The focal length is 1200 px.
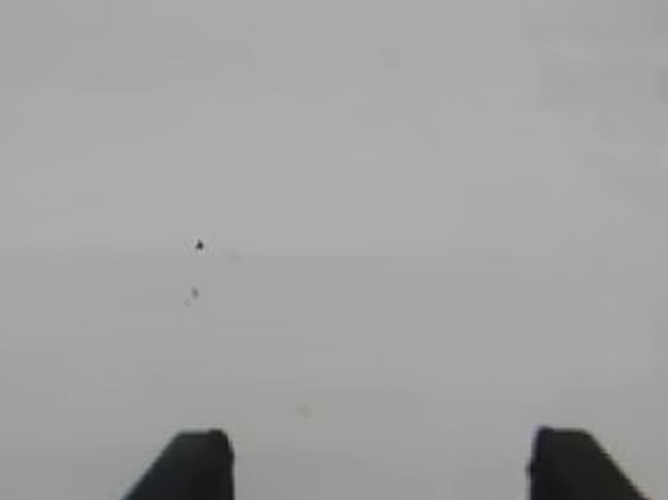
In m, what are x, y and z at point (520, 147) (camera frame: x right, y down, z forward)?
(0.068, -0.037, 0.433)

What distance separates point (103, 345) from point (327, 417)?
3.03 inches

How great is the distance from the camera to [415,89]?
1.477 ft

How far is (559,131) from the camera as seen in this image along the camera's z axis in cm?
43.7

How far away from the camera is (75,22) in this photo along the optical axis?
474 millimetres

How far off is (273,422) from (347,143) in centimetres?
11.4

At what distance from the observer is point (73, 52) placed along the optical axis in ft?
1.52

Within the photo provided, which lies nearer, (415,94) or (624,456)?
(624,456)

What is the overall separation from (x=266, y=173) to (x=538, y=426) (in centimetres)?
13.4

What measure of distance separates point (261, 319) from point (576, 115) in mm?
142

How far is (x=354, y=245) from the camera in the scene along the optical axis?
41.1cm

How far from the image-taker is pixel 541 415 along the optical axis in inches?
14.63

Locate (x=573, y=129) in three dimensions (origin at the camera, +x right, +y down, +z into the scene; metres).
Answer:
(0.088, -0.044, 0.438)

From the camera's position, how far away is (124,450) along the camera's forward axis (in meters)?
0.37

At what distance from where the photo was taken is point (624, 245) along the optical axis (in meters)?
0.41

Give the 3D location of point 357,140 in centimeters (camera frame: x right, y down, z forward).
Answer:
(0.9, -4.0, 43.7)

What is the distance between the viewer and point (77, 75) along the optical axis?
45.8 centimetres

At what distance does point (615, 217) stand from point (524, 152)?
0.04m

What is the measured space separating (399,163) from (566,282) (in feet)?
0.25
